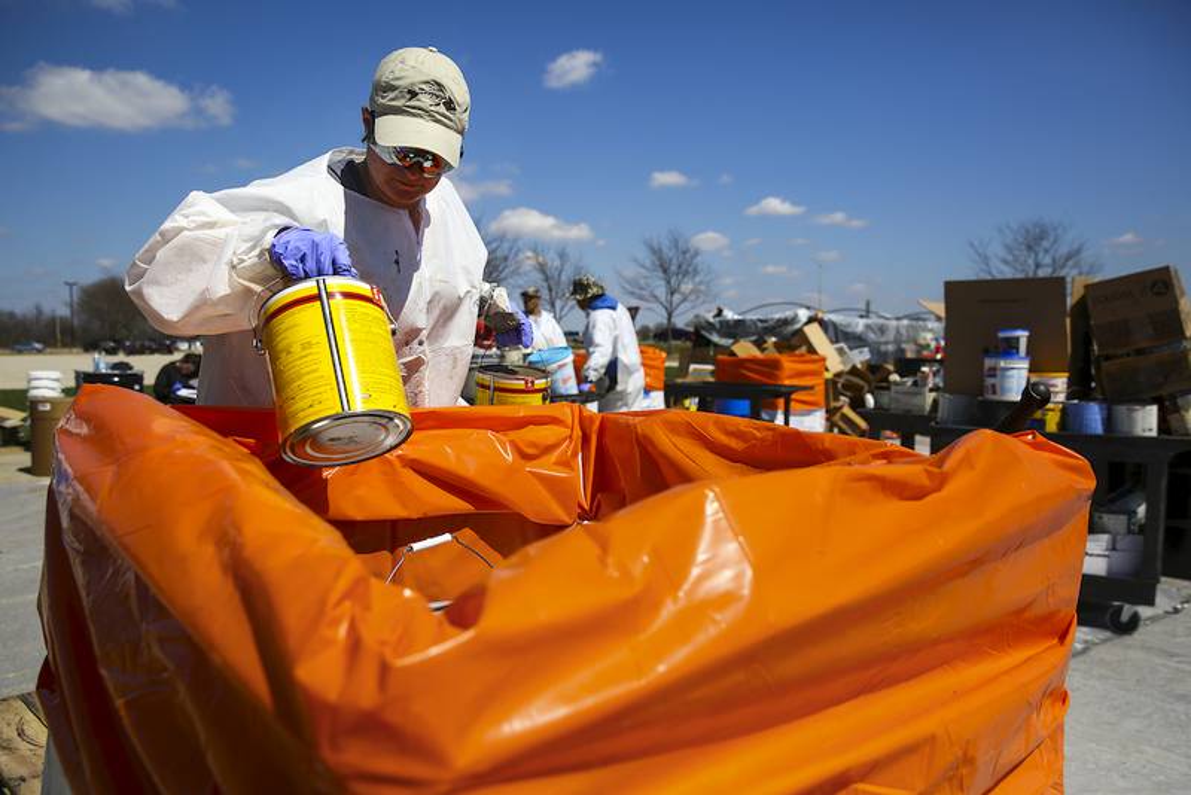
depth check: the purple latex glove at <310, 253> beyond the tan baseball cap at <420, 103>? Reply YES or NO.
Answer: NO
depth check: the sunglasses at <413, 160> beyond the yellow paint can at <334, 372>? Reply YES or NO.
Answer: YES
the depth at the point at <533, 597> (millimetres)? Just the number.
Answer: 911
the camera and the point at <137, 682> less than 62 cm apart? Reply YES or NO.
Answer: NO
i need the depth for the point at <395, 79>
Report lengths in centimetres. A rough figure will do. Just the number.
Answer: 170
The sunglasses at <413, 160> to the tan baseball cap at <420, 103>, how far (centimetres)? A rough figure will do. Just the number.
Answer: 9
